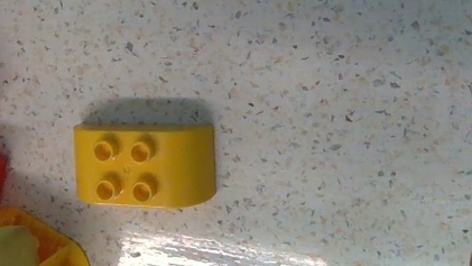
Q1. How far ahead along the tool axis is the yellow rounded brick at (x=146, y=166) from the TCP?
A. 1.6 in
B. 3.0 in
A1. B

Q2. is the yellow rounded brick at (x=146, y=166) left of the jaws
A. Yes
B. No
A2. A

